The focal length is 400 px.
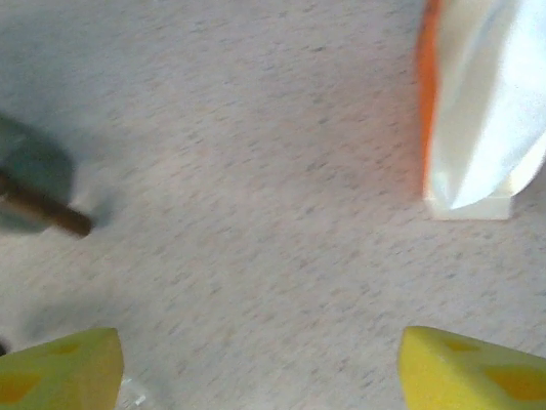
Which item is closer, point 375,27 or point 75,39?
point 375,27

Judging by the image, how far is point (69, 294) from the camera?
0.999 ft

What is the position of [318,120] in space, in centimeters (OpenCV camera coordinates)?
(3.3, -6.3, 29.9)

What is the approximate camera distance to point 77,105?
346 millimetres

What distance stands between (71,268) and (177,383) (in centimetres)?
12.5

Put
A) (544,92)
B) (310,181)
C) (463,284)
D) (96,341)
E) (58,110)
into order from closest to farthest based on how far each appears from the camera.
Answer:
1. (96,341)
2. (544,92)
3. (463,284)
4. (310,181)
5. (58,110)

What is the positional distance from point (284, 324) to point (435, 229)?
11.7 cm

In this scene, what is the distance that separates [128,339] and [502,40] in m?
0.289

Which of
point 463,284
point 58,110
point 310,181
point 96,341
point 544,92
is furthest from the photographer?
point 58,110

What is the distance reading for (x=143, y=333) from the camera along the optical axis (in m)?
0.286

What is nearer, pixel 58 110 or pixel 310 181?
pixel 310 181

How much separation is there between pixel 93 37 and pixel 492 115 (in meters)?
0.337

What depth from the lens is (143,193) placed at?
0.313 m

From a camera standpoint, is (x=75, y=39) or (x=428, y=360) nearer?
(x=428, y=360)

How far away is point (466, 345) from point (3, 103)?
0.426 metres

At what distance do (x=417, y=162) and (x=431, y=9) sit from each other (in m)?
0.098

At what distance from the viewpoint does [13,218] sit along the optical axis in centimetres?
28.9

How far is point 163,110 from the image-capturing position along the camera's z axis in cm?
32.7

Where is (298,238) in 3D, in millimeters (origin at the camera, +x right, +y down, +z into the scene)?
(18, 23, 281)

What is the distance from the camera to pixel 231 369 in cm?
26.9

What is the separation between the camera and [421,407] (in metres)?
0.085

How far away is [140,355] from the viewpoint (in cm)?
28.3

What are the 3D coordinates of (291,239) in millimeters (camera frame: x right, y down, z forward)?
(13, 24, 282)
